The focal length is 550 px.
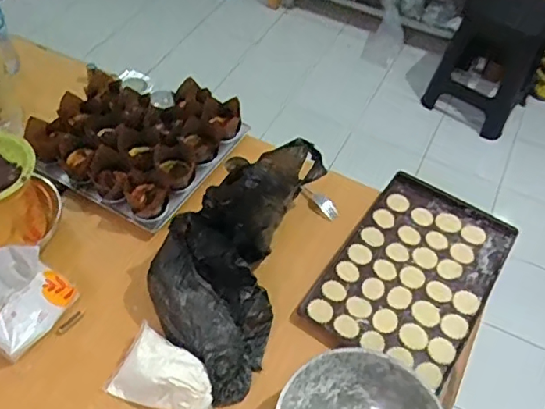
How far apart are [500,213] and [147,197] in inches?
78.88

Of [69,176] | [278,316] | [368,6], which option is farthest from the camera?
[368,6]

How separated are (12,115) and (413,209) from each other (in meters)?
0.77

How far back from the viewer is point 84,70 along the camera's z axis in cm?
111.6

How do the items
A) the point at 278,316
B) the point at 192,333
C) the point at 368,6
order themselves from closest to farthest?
the point at 192,333 < the point at 278,316 < the point at 368,6

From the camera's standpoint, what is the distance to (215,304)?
30.00 inches

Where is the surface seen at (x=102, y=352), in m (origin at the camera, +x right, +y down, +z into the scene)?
(-0.249, 0.217, 0.800)

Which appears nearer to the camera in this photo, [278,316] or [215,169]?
[278,316]

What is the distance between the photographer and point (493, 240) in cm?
98.1

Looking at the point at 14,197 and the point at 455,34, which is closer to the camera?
the point at 14,197

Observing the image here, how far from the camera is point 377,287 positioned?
903 millimetres

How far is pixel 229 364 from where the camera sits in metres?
0.77

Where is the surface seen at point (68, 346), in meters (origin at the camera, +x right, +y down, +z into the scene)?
(-0.299, 0.207, 0.797)

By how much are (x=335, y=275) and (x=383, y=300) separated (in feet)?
0.29

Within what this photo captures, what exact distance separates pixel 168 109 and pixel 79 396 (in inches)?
21.27

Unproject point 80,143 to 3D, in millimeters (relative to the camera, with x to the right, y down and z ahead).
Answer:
(-333, -106, 946)

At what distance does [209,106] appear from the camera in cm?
104.2

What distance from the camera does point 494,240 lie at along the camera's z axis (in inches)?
38.59

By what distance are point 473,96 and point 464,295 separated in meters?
1.53

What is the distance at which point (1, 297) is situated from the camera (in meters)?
0.76

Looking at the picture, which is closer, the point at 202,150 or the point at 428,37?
the point at 202,150

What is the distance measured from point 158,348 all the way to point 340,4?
6.185ft

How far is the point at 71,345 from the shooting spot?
0.80 metres
